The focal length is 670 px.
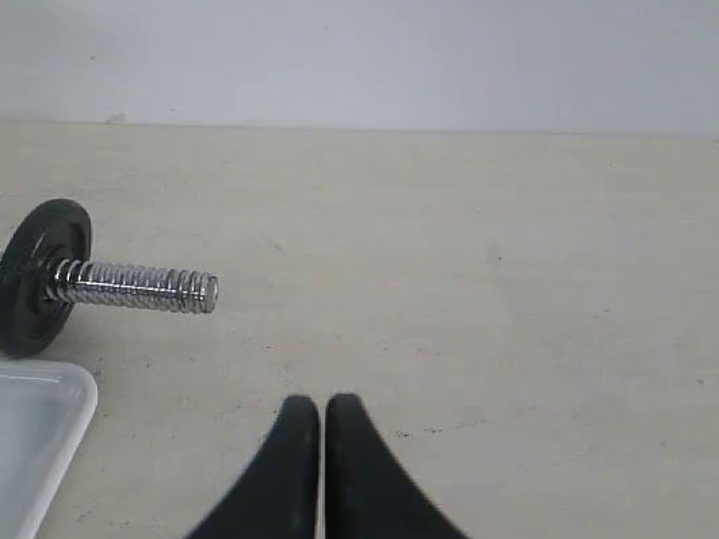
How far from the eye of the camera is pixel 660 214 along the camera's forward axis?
1.809 ft

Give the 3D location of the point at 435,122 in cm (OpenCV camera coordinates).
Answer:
(7.6, -14.9, 67.7)

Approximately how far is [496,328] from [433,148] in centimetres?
27.8

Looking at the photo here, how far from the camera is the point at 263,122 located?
678 millimetres

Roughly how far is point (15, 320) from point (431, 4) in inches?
17.53

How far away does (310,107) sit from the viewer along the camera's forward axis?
0.667 m

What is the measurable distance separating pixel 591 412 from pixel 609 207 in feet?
0.806

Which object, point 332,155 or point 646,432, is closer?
point 646,432

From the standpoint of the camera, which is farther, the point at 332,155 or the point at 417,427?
the point at 332,155

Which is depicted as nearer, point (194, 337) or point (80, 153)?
point (194, 337)

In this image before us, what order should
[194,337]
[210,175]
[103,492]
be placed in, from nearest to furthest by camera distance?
1. [103,492]
2. [194,337]
3. [210,175]

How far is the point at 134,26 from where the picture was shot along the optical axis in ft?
2.021

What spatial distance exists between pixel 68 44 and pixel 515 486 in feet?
1.848

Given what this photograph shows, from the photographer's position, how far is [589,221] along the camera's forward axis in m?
0.538

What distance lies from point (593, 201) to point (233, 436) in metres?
0.374

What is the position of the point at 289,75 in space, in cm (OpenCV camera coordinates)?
(-6.9, -18.9, 64.5)

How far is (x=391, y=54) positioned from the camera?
632mm

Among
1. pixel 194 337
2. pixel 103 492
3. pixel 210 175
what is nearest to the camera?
pixel 103 492

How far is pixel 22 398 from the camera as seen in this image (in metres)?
0.357

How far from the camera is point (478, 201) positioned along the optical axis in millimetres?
561

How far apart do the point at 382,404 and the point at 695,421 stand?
163 mm

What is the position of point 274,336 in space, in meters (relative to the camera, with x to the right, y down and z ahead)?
(-0.052, 0.041, 0.405)

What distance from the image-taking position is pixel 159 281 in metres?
0.347
